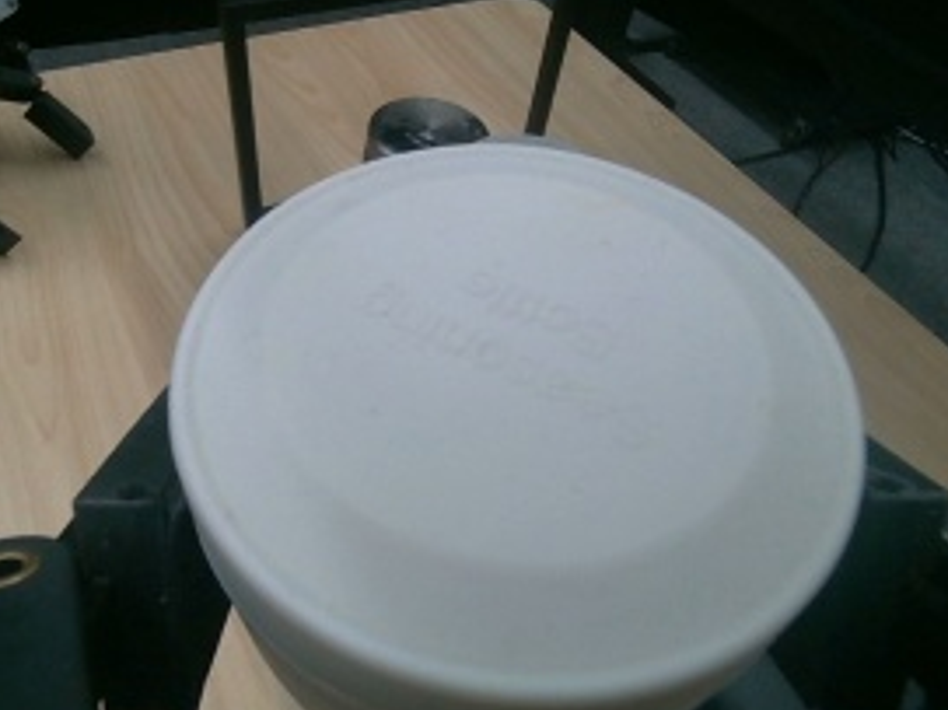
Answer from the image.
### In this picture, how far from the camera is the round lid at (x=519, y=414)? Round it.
The depth is 6 cm.

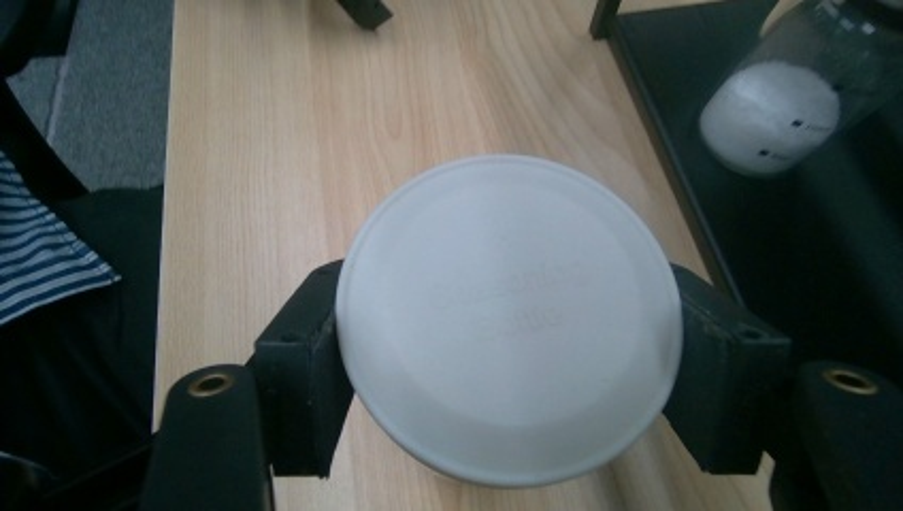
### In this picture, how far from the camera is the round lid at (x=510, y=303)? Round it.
The depth is 8 cm.

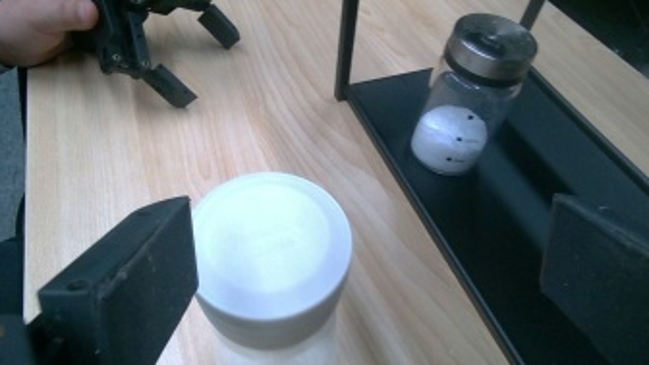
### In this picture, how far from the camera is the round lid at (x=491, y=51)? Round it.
The depth is 25 cm.

